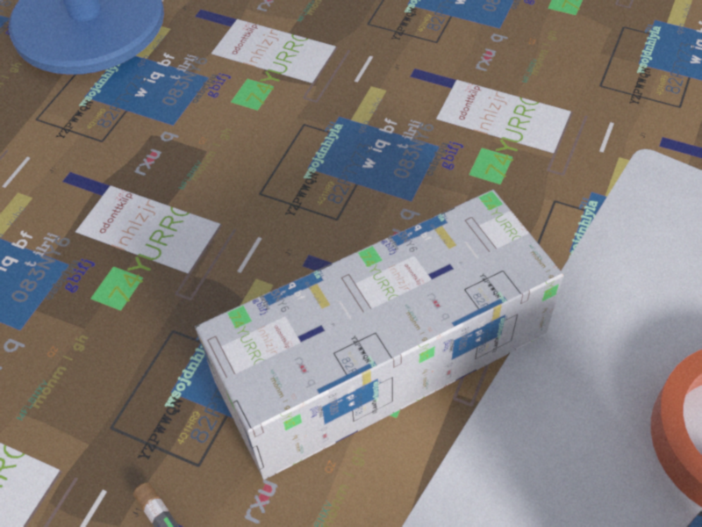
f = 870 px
**Work out how far the box @ column 379, row 329 is from the camera's viewpoint. Measure in m. Digits only.**
0.478

**Work out how far pixel column 207, row 339 is from the camera's viewpoint. Measure in m. Digits only.**
0.479

**Work out how far pixel column 383, row 347 is from the camera's viewpoint. Measure in m. Digits only.**
0.472

**Work out how far pixel column 496, row 287 is from the camera's viewpoint. Measure in m. Digits only.**
0.491

**Work out how far pixel column 659, row 394 is from the camera's viewpoint. Measure in m. Digits only.**
0.511

**Work out how far pixel column 392, row 393 is from the camera's viewpoint. Measure in m. Digits only.**
0.501

